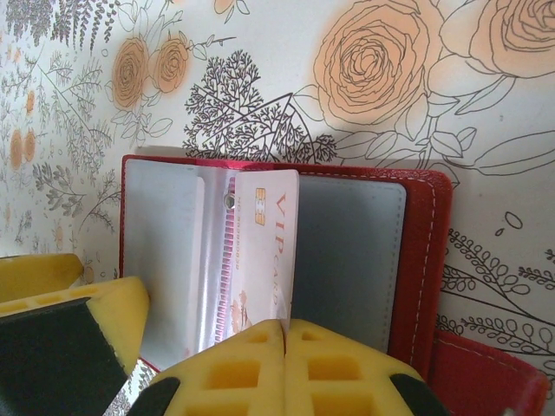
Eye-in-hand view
<question>I'd like the distance from the camera to pixel 540,385. (in mm) Roughly is fine. Just the number.</question>
<answer>74</answer>
<question>depth of the pale credit card at pixel 264,234
(in mm) Roughly is fine. Just the number.</question>
<answer>102</answer>
<question>How far away does the open card holder at pixel 421,261 sit from the point where this was shot? (in mm) Roughly is fine. Just the number.</question>
<answer>88</answer>
<question>Roughly how far is the pale credit card at pixel 264,234 from the open card holder at pixel 421,261 in the actual scene? (in mm) Roughly is fine. Just the number.</question>
<answer>44</answer>
<question>Relative to the camera, is pixel 221,51 nearer than pixel 289,276? Reply YES or NO.</question>
<answer>NO.</answer>
<question>What's the distance to pixel 358,114 from the camera position? (in mm) Roughly is fine. Just the number.</question>
<answer>103</answer>
<question>Is pixel 408,42 more in the foreground than pixel 222,367? Reply YES or NO.</question>
<answer>NO.</answer>
<question>Checking: how far is pixel 493,163 from my camera right now? (in mm) Roughly is fine. Just the number.</question>
<answer>81</answer>
